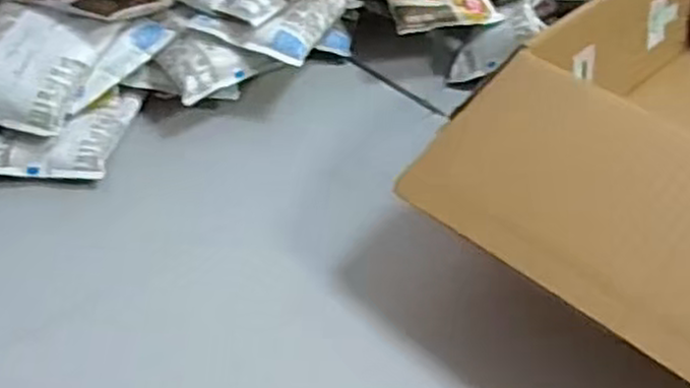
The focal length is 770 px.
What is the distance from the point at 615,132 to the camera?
1.414 ft

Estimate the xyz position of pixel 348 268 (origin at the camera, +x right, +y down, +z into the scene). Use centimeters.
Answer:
(0.5, 4.6, 50.1)

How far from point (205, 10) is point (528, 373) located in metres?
0.38

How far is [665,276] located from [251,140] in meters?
0.34

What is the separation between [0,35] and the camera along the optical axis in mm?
605

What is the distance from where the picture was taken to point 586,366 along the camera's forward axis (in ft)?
1.48

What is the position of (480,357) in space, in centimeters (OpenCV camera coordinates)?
(8.4, 9.8, 47.3)

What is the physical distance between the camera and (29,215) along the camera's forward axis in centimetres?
57.1

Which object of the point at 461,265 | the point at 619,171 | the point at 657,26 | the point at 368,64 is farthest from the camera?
the point at 368,64

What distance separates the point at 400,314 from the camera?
486mm

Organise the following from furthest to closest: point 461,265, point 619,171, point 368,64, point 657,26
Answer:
1. point 368,64
2. point 657,26
3. point 461,265
4. point 619,171

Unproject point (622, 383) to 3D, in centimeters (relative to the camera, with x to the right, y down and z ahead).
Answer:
(16.2, 11.0, 44.1)

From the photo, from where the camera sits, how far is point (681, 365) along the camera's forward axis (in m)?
0.35

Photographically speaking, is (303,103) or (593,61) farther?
(303,103)

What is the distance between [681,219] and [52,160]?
43.6 centimetres

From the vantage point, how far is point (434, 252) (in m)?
0.49

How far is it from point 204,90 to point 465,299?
0.27 metres

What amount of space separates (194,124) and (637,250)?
376mm

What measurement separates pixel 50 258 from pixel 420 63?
13.58 inches

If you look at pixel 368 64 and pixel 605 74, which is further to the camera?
pixel 368 64

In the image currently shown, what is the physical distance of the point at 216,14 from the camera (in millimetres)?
623

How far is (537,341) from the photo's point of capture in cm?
46.4
